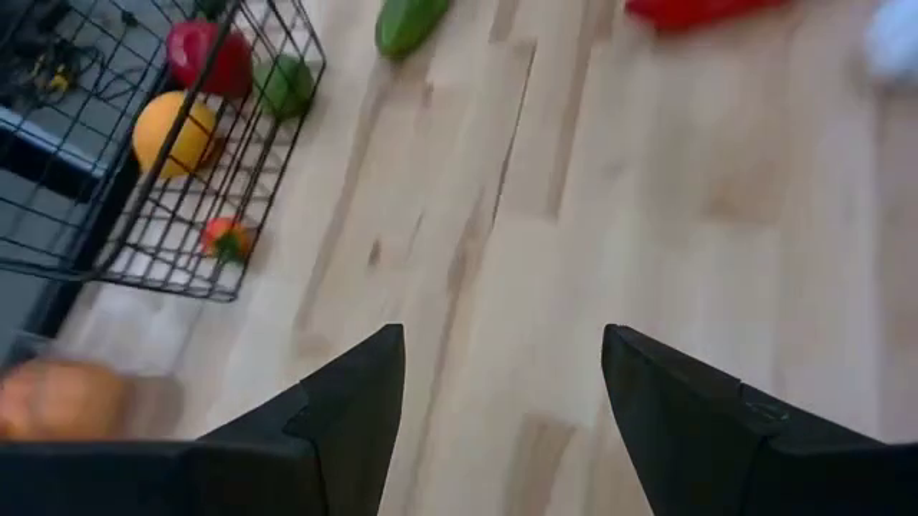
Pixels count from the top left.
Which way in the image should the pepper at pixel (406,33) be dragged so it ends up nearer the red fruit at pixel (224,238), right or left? Left
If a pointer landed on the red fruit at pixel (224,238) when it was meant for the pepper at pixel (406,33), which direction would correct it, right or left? Right
